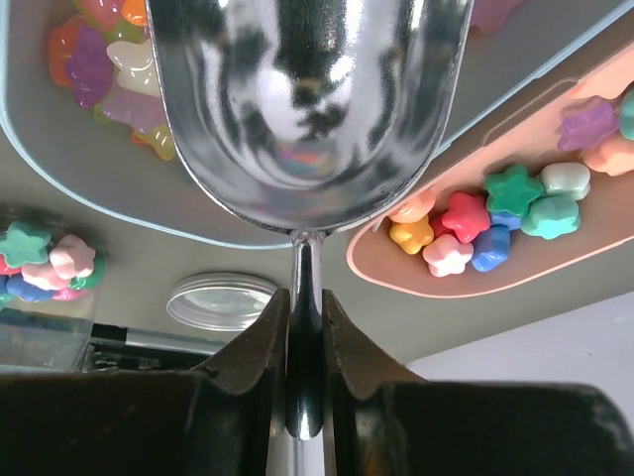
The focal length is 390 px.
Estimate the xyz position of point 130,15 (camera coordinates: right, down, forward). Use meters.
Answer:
(-0.048, -0.058, 0.099)

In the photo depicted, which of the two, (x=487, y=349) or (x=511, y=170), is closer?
(x=511, y=170)

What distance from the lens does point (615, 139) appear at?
147mm

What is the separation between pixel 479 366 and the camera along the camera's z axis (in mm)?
477

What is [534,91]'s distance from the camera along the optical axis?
9.5cm

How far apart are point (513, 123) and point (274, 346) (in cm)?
8.3

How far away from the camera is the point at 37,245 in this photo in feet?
0.623

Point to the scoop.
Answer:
(307,109)

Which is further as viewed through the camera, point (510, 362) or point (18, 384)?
point (510, 362)

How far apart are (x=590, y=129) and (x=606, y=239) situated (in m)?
0.048

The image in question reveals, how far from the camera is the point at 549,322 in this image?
40.6 cm

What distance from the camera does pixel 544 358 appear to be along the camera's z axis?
0.420m

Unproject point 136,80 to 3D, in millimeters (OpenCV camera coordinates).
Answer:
(-52, -46, 111)

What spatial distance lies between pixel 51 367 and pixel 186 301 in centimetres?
9.0

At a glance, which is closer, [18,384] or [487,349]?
[18,384]

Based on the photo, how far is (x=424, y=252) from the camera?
0.196m

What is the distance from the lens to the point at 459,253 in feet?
0.617

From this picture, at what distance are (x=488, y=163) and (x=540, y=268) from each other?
0.187 ft
